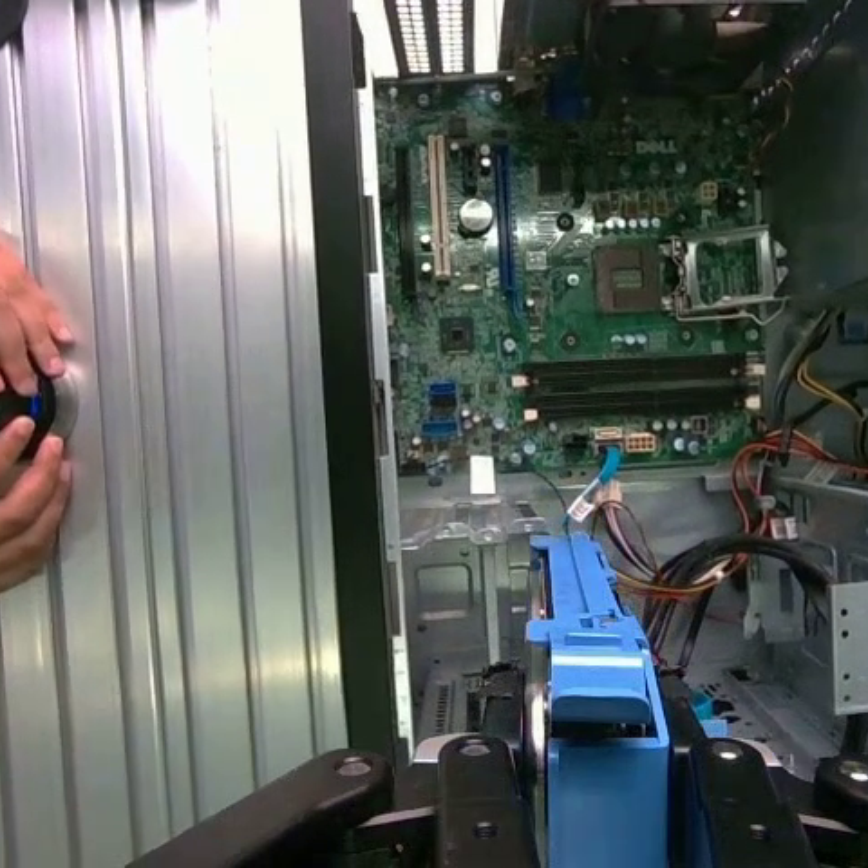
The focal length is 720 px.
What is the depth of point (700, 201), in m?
0.454
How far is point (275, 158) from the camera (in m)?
0.452
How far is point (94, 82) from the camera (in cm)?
43.9
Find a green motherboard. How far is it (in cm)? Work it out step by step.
Pixel: (552, 342)
Endpoints: (570, 120), (584, 465)
Span in pixels = √((584 − 570)² + (465 − 120)²) = 345 px
Physical span ≈ 21.8 cm
Depth = focal length × physical span / span in pixels = 720 × 21.8 / 345 = 45.5 cm
